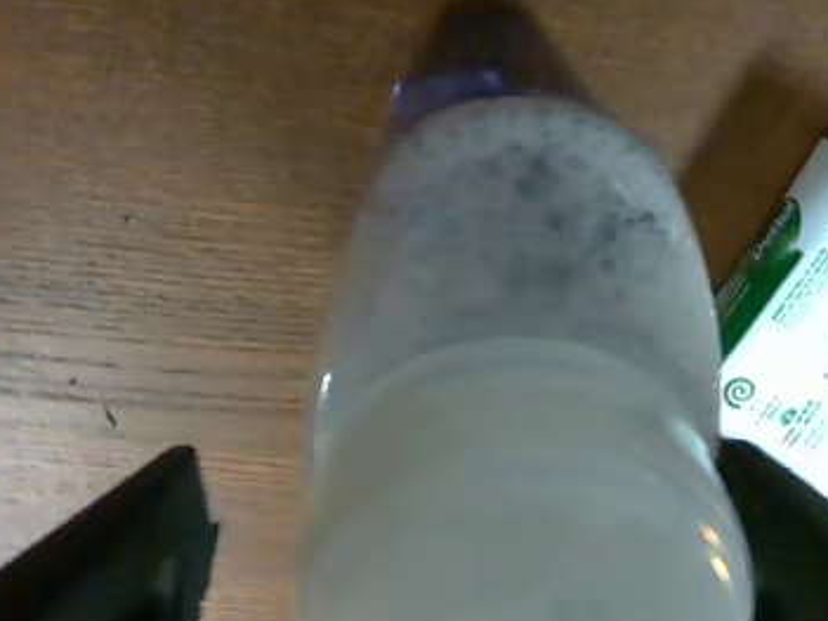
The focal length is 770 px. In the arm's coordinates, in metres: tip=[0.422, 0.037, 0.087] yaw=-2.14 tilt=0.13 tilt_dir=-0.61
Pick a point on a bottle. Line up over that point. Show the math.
Bottle: pixel (522, 376)
Going straight down, the gripper lands at: (463, 225)
Gap right in the picture ≈ 0.007 m
Gap up in the picture ≈ 0.023 m, after correcting for the viewing angle (in raw pixels, the point is below the landing spot)
Picture right, in the arm's axes = (cos(yaw), sin(yaw)) = (cos(-2.14), sin(-2.14)) = (-0.539, -0.842)
Picture up, in the arm's axes = (-sin(yaw), cos(yaw)) = (0.842, -0.539)
Move = gap right · picture right + gap up · picture up = 0.007 · (-0.539, -0.842) + 0.023 · (0.842, -0.539) = (0.016, -0.018) m
Goal = tip + move = (0.422, 0.037) + (0.016, -0.018) = (0.438, 0.019) m
Distance to move = √(0.016² + (-0.018)²) = 0.024 m
Lined up to begin with (within 0.02 m)? 0.024 ≥ 0.02, so no
